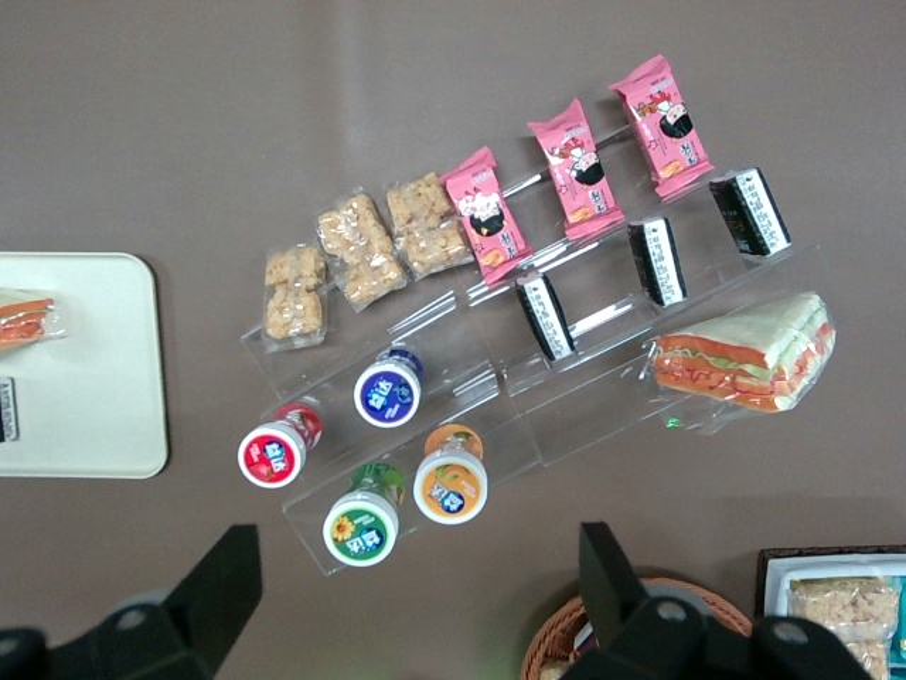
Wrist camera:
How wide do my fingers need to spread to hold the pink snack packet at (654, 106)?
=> About 2.1 in.
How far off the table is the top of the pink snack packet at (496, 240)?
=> About 2.7 in.
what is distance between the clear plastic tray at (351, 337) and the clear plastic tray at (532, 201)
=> About 10.0 in.
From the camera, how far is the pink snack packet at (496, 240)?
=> About 21.3 in.
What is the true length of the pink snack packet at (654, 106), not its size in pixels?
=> About 4.8 in.
